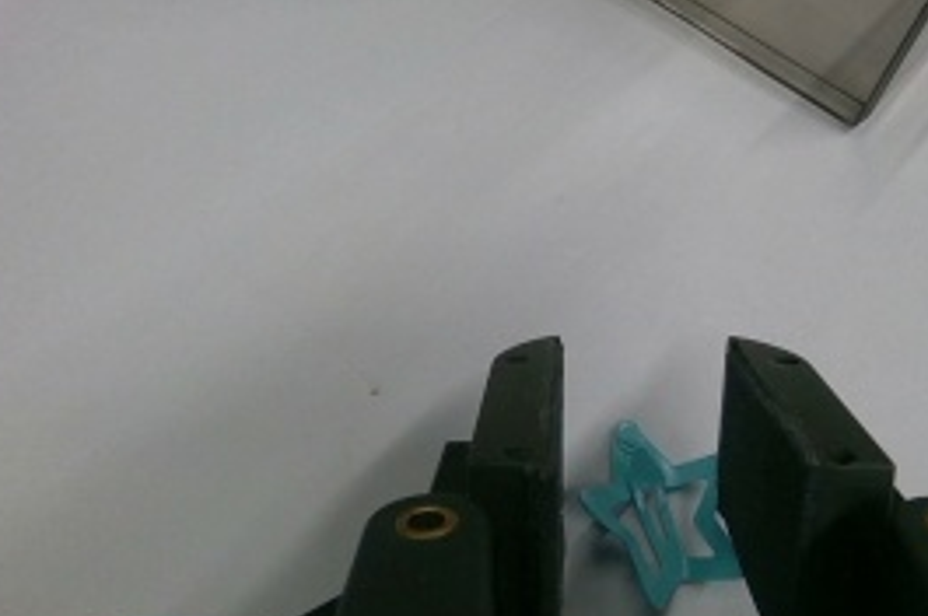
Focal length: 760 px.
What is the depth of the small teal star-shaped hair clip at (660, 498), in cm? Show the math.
True size ≈ 2.7 cm
Endpoints: (615, 432), (715, 580)
Size in pixels = √((715 − 615)² + (580 − 432)²) = 179 px
Depth = focal length × true size ÷ size in pixels = 760 × 2.7 ÷ 179 = 11.5 cm
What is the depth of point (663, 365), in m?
0.132
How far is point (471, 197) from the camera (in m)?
0.145
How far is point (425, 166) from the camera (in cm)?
14.8
